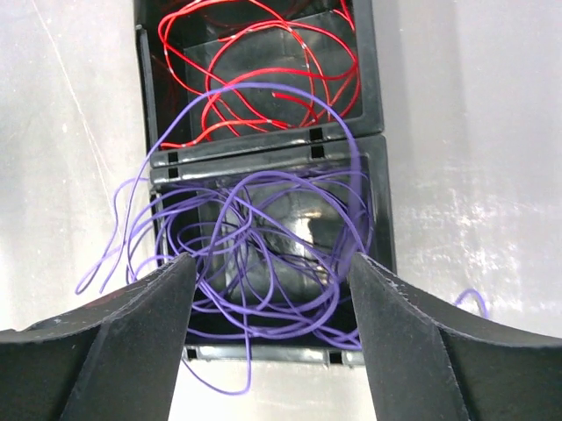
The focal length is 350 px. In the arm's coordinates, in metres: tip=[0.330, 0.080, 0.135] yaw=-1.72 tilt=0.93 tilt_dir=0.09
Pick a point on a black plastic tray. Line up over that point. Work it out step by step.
Black plastic tray: at (376, 210)
Spot straight below the gripper: (321, 242)
Offset right in the image ~ 0.042 m
Offset up in the image ~ 0.023 m
Image right, in the arm's axes = (cos(yaw), sin(yaw)) = (cos(-1.72), sin(-1.72)) = (-0.149, -0.989)
Image up, in the arm's axes = (-sin(yaw), cos(yaw)) = (0.989, -0.149)
Move = offset right * image right + offset up * image up = 0.042 * (-0.149, -0.989) + 0.023 * (0.989, -0.149) = (0.016, -0.045) m
New position = tip + move = (0.330, 0.080) + (0.016, -0.045) = (0.346, 0.035) m
Length of the move = sqrt(0.016**2 + (-0.045)**2) = 0.048 m
Lined up before the move (within 0.02 m)? 0.048 >= 0.02, so no
